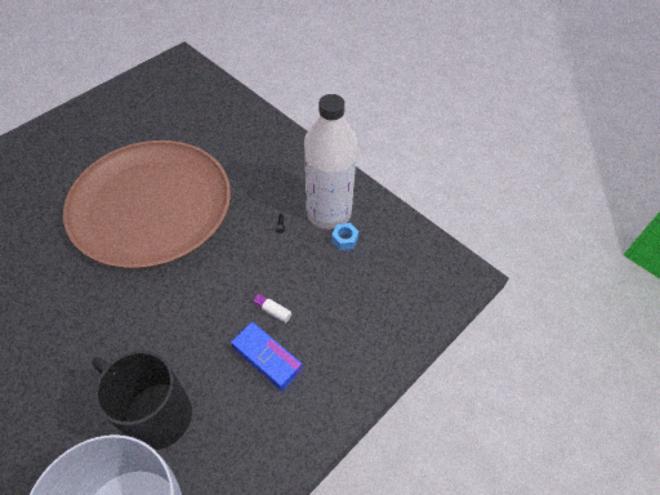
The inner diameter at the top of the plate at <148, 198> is 22.0 centimeters.
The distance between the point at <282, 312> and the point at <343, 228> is 15.1 centimeters.
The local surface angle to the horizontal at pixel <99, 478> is 77 degrees.
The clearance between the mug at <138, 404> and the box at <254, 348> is 7.3 centimeters.
